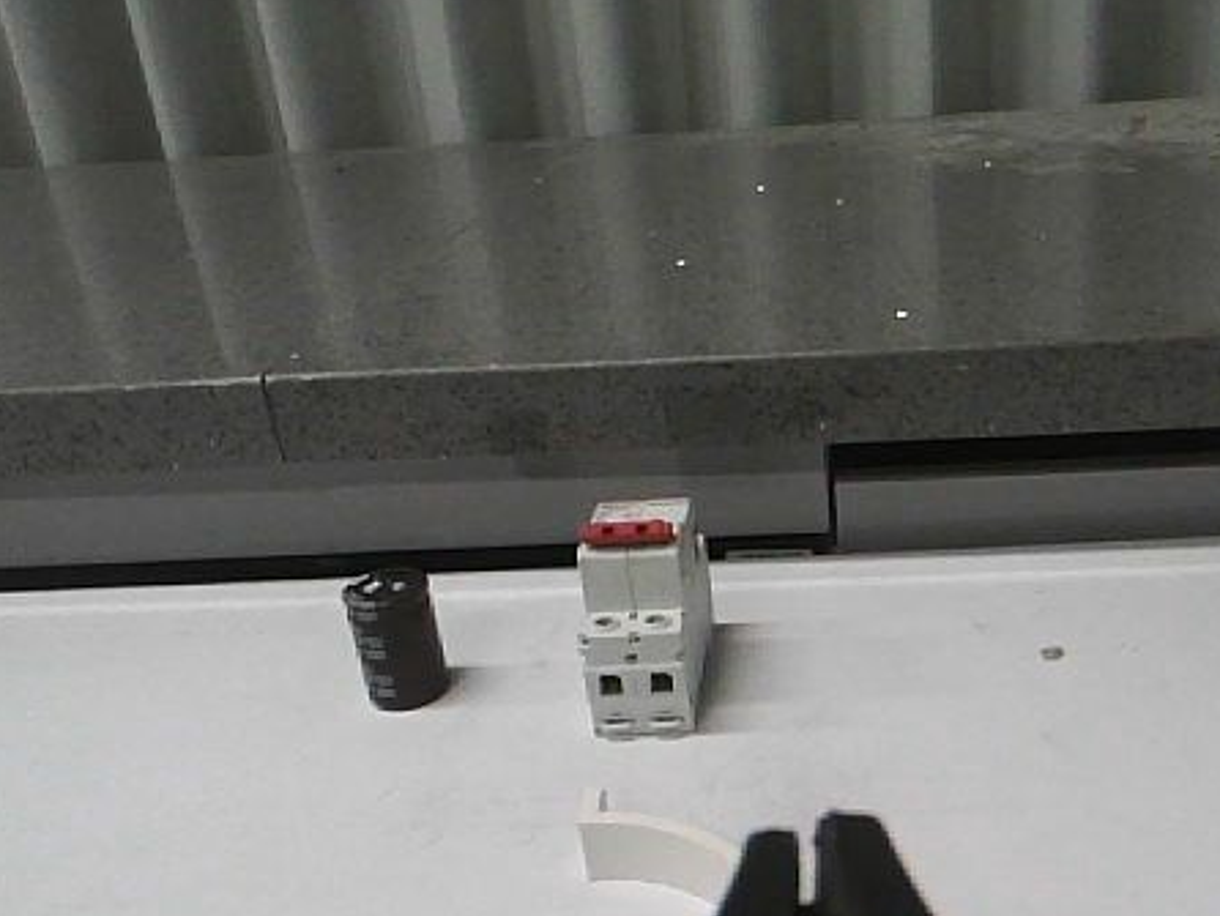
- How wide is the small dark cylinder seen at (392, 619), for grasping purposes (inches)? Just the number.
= 1.1
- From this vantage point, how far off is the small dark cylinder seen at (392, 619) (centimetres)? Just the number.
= 48.1
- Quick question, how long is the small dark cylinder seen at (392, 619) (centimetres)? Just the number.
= 5.3
